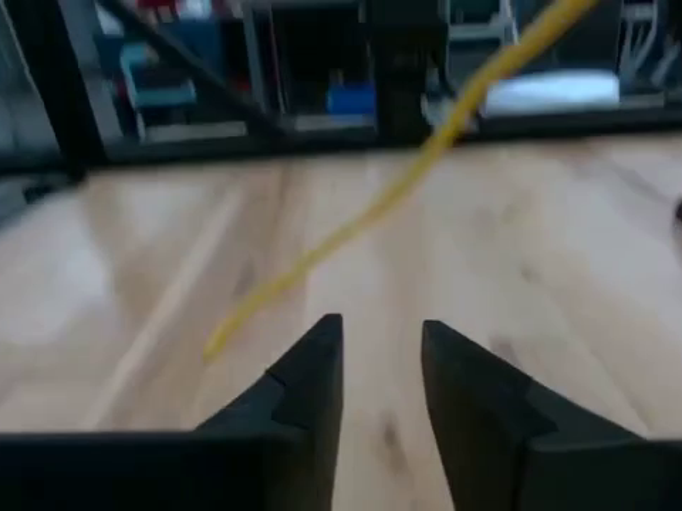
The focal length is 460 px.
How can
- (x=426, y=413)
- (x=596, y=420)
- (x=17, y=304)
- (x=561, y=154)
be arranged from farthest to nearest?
(x=561, y=154) → (x=17, y=304) → (x=426, y=413) → (x=596, y=420)

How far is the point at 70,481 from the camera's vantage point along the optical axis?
0.035m

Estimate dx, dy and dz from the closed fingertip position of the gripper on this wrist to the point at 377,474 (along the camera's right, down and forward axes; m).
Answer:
(0.002, 0.058, 0.052)

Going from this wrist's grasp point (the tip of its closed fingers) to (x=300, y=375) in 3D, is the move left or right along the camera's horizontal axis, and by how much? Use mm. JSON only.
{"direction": "left", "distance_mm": 17}

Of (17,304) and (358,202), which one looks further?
(358,202)

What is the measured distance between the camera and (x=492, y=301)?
0.247 meters

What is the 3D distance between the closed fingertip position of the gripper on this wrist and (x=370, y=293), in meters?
0.154

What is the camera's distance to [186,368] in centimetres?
21.8

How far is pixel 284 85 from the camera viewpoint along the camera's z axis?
2924 mm

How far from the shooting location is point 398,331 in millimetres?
231

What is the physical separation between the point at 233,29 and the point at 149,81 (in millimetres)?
480

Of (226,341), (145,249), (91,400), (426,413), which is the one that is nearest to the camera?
(426,413)

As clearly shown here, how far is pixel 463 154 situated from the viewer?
0.479m

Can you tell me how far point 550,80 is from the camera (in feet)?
5.275

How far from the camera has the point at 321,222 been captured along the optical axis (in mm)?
354

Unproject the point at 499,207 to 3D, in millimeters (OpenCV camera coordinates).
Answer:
(122, -37, 353)

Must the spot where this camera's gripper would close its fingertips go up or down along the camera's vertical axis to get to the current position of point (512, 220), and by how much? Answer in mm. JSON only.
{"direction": "up", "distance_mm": 44}

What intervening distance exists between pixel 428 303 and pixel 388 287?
0.090ft

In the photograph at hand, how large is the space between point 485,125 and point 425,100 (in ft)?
0.243

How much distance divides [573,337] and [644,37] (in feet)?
10.594

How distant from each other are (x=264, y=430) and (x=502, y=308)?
20.6cm

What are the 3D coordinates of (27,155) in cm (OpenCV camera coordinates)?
(-36.4, -11.6, 53.1)

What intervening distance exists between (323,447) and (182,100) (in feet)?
7.870

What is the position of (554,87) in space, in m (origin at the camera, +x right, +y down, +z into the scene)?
(0.714, -0.562, 1.529)

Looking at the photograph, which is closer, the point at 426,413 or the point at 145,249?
the point at 426,413

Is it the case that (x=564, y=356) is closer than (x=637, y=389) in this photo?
No

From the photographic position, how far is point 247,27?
7.213 feet
